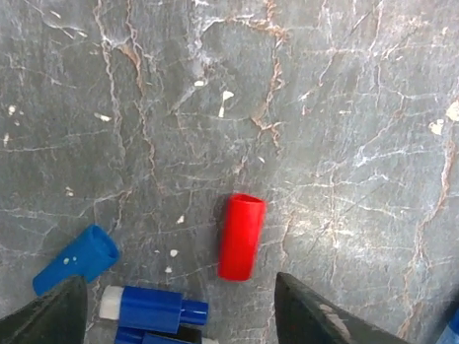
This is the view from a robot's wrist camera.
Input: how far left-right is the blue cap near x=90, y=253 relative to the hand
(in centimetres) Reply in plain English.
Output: The off-center distance of the blue cap near x=90, y=253 from the gripper centerline is 3.2 cm left.
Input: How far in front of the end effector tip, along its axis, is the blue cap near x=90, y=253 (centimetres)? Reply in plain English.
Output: Looking down the gripper's axis, the fingertips are behind the blue cap near x=90, y=253 by 1.0 cm.
